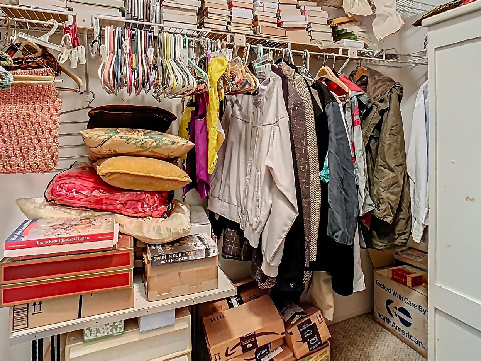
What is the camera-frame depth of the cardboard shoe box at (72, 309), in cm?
101.3
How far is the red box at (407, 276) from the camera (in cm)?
197.3
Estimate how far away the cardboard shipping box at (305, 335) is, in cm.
166.5
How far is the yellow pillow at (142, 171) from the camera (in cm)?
122.6
